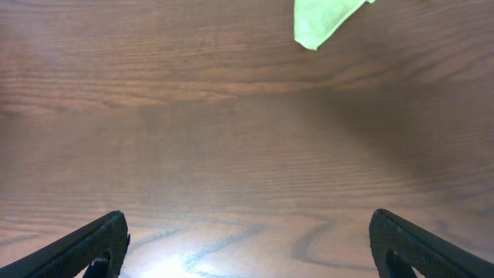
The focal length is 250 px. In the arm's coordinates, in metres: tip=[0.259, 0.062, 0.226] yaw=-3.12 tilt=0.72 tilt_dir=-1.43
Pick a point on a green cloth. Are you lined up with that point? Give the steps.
Green cloth: at (321, 15)
Going straight down, the gripper lands at: (264, 217)
Gap right in the picture ≈ 0.089 m
Gap up in the picture ≈ 0.287 m
Picture right, in the arm's axes = (cos(yaw), sin(yaw)) = (cos(-3.12), sin(-3.12)) = (-1.000, -0.022)
Picture up, in the arm's axes = (-sin(yaw), cos(yaw)) = (0.022, -1.000)
Move = gap right × picture right + gap up × picture up = 0.089 × (-1.000, -0.022) + 0.287 × (0.022, -1.000) = (-0.083, -0.289) m
Target = tip + move = (0.259, 0.062) + (-0.083, -0.289) = (0.176, -0.227) m
Length of the move = √((-0.083)² + (-0.289)²) = 0.301 m
Lined up (within 0.02 m)? 0.301 ≥ 0.02, so no
